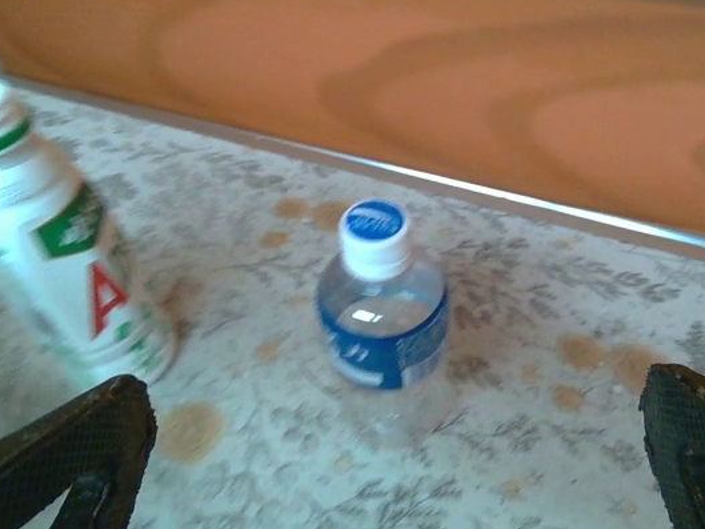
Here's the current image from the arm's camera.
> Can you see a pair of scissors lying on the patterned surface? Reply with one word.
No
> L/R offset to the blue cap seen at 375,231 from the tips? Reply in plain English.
The lateral offset of the blue cap seen at 375,231 from the gripper fingertips is 0.7 cm left.
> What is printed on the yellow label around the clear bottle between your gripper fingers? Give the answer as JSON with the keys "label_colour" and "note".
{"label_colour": "blue", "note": "The label around the clear bottle is blue, not yellow; it has white printing that is too blurry to read."}
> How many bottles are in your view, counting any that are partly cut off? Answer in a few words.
Two bottles
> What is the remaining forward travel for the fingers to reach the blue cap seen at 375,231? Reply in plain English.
In the gripper's forward direction, the gap from the tips to the blue cap seen at 375,231 measures 11.6 cm.
